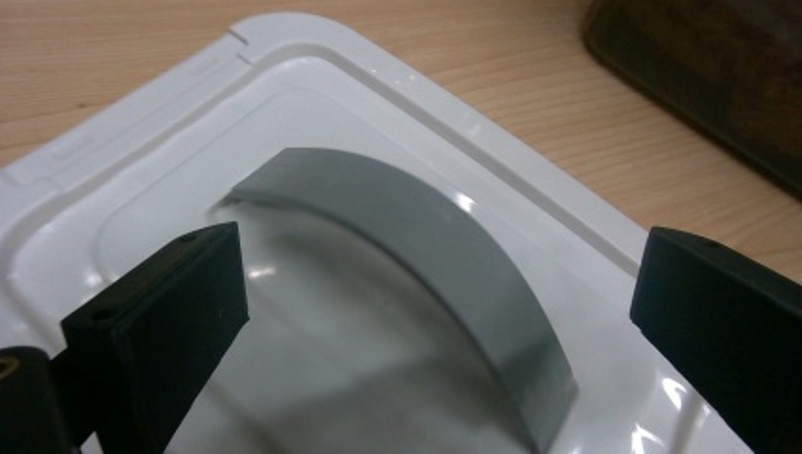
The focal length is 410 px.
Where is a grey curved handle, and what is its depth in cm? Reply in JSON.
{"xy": [341, 184], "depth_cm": 10.7}
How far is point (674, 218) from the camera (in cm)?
17.2
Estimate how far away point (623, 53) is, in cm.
19.9
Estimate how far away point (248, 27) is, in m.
0.182
